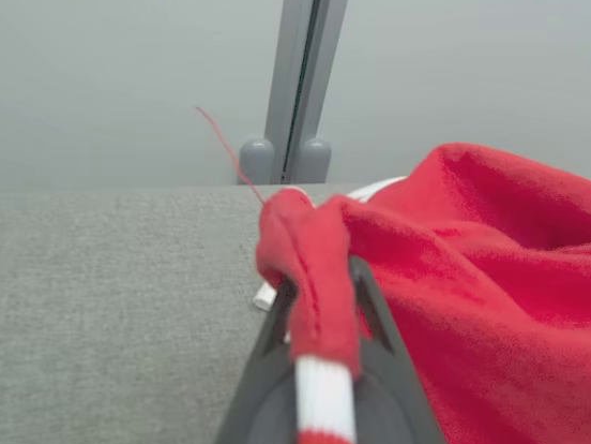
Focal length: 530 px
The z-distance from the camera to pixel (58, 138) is 532 millimetres.
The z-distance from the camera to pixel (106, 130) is 538 millimetres.
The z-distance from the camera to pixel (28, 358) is 188 millimetres.
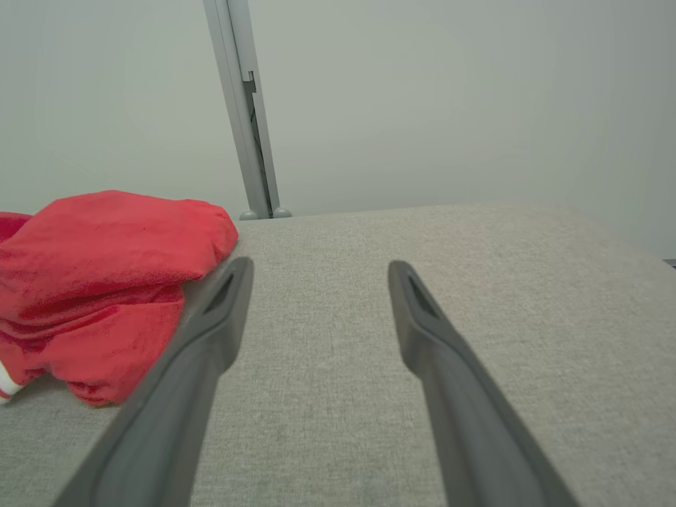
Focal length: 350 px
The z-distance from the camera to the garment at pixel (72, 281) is 200 millimetres.
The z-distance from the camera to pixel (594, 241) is 328 millimetres.
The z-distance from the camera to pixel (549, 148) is 635 millimetres.
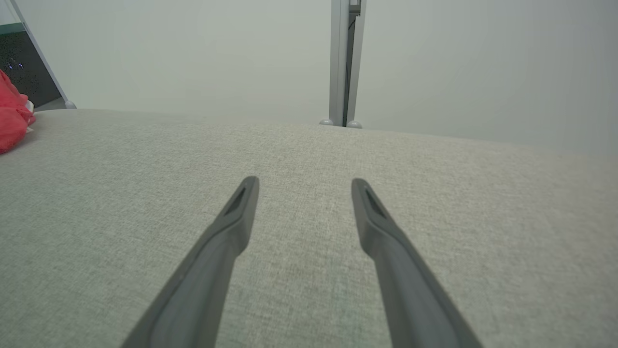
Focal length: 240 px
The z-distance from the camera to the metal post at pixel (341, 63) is 518 millimetres.
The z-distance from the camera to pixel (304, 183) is 195 millimetres.
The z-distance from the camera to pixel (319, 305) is 117 millimetres.
